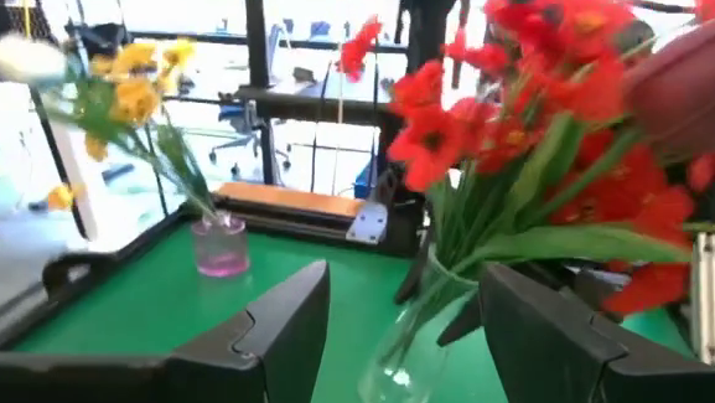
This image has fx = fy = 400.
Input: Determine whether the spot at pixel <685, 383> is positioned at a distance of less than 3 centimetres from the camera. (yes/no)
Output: no
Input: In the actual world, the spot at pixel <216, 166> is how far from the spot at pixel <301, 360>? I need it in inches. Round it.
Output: 120
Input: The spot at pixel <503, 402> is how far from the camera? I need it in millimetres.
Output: 375
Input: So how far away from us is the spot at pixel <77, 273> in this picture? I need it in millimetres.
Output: 513
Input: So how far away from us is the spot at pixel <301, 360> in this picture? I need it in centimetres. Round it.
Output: 8
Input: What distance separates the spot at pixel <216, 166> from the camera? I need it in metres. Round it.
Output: 2.94
